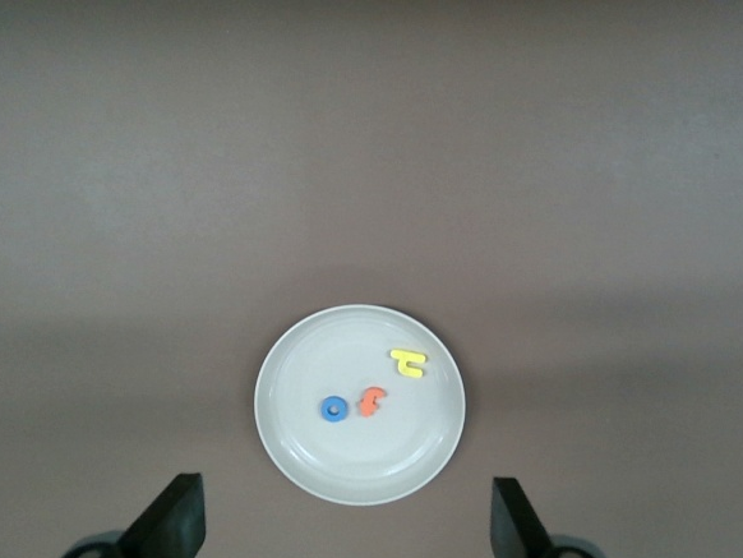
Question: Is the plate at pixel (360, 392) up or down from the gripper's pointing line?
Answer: down

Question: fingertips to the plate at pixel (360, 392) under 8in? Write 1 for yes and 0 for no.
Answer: 0

